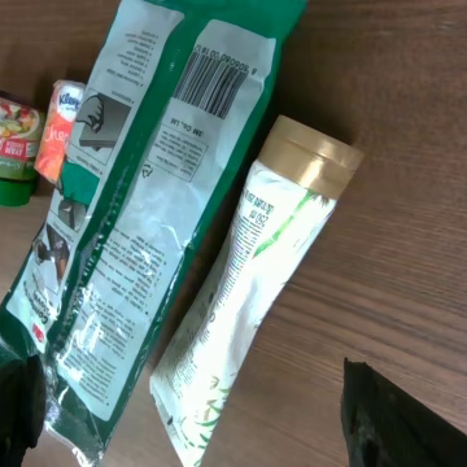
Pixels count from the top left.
1. What is the depth gap between the gripper fingertips and the white label at (282, 215), along the approach direction only? No need to be exact. Answer in a sentence.
Counting only the direction the gripper points, the white label at (282, 215) is ahead of the jaw tips by 12 cm.
2. How far is it from the fingertips to the pale green packet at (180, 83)? No need to be exact. Answer in a sentence.
Measured from the fingertips, the pale green packet is 18 cm away.
3. How far left or right should I steer the arm to line up with the white label at (282, 215)? No need to be exact. Answer in a sentence.
Centering the tool tip on the white label at (282, 215) calls for a sideways translation of 5 cm right.
